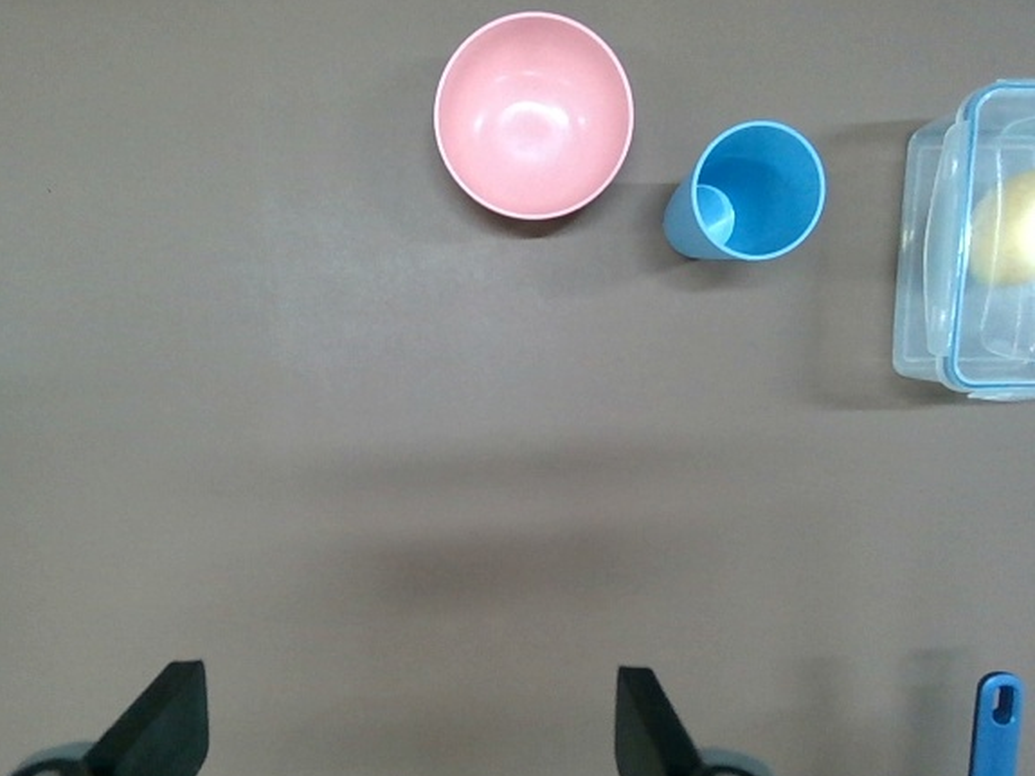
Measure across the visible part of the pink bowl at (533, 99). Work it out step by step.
Real size ≈ 13.6 cm
Opposite edges: (434, 116), (632, 116)
Size in pixels = 632 - 434 = 198 px
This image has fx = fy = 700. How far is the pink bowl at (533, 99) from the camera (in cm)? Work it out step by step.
Distance = focal length · real size / size in pixels = 700 · 13.6 / 198 = 48.1 cm
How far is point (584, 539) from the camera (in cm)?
55.8
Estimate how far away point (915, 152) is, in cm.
52.0
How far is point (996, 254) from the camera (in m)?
0.491
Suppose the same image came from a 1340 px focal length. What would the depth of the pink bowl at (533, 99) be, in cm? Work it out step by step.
Distance = focal length · real size / size in pixels = 1340 · 13.6 / 198 = 92.0 cm
